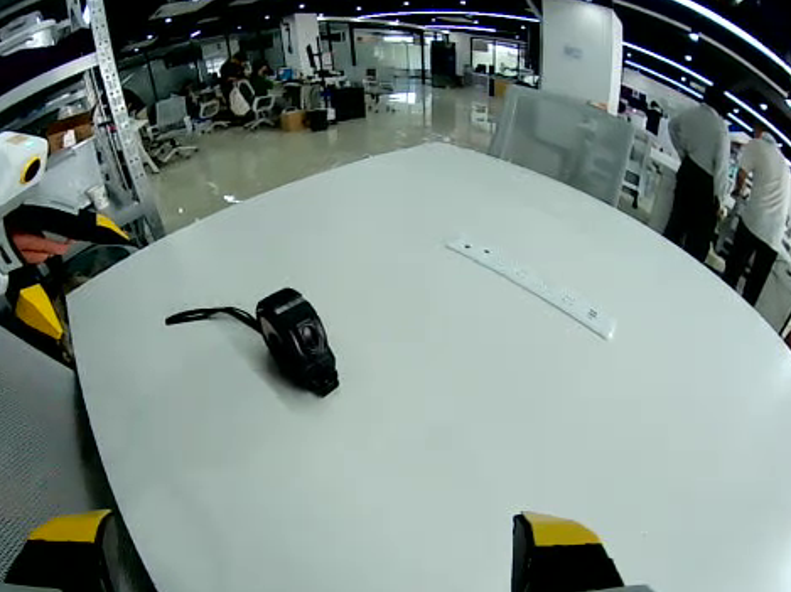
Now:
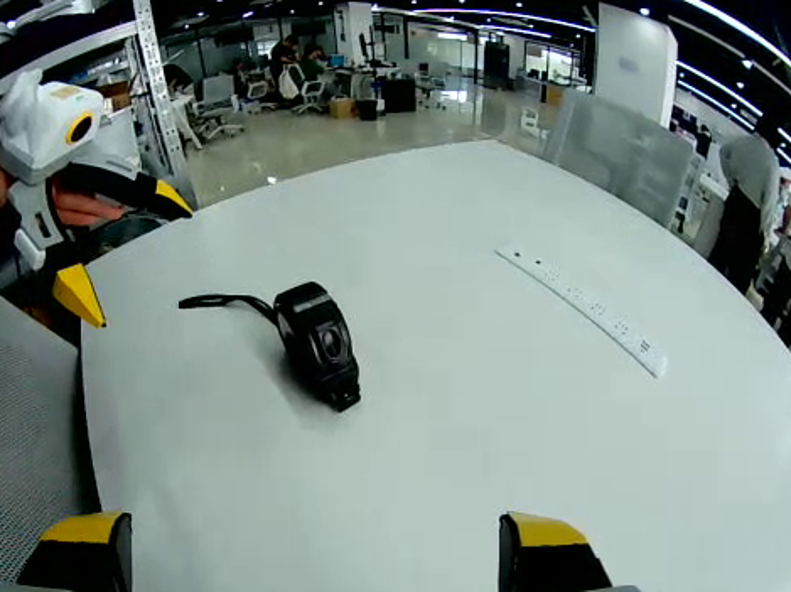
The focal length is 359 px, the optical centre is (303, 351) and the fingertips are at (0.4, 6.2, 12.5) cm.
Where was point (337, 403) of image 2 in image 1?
[319, 389]
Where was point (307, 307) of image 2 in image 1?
[286, 309]
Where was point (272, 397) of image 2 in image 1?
[261, 392]
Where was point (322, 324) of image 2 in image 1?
[301, 321]
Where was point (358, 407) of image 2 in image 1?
[338, 391]
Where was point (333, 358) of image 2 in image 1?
[312, 349]
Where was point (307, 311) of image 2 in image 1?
[287, 312]
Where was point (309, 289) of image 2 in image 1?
[286, 294]
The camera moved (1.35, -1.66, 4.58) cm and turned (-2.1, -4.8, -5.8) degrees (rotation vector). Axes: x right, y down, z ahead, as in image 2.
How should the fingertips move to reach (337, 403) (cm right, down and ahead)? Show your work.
Match in image 1: (319, 389)
Lens distortion: small
Without the rotation = (319, 389) rotated by (2.1, 4.8, 5.8) degrees = (346, 379)
Parallax in y = 379 - 403 = -24 px
Pixels from centre = 379 - 351 = 28 px
Depth = (focal length * move down - pixels from centre * move ahead) / parallax = (359 * (-1.66) - 28 * 4.58) / (-24) = (-595.94 - 128.24) / (-24) = -724.18 / (-24) = 30.2 cm
Right of the camera = (x - centre x) * depth / focal length = (337 - 303) * 30.2 / 359 = 2.9 cm
Down from the camera = (y - centre y) * depth / focal length = (403 - 351) * 30.2 / 359 = 4.4 cm
Offset = (right, down, depth) - fingertips = (2.9, 4.4, 30.2) - (0.4, 6.2, 12.5) = (2.5, -1.8, 17.7) cm
If I closed now, would that point be between the fingertips? no
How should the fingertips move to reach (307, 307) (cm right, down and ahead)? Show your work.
Match in image 1: (286, 309)
Lens distortion: small
Without the rotation = (286, 309) rotated by (2.1, 4.8, 5.8) degrees = (321, 296)
Parallax in x = 321 - 307 = 14 px
Pixels from centre = 321 - 303 = 18 px
Depth = (focal length * move right - pixels from centre * move ahead) / parallax = (359 * 1.35 - 18 * 4.58) / 14 = (484.65 - 82.44) / 14 = 402.21 / 14 = 28.7 cm
Right of the camera = (x - centre x) * depth / focal length = (307 - 303) * 28.7 / 359 = 0.3 cm
Down from the camera = (y - centre y) * depth / focal length = (307 - 351) * 28.7 / 359 = -3.5 cm
Offset = (right, down, depth) - fingertips = (0.3, -3.5, 28.7) - (0.4, 6.2, 12.5) = (-0.1, -9.7, 16.2) cm
If I closed now, would that point be between the fingertips? no
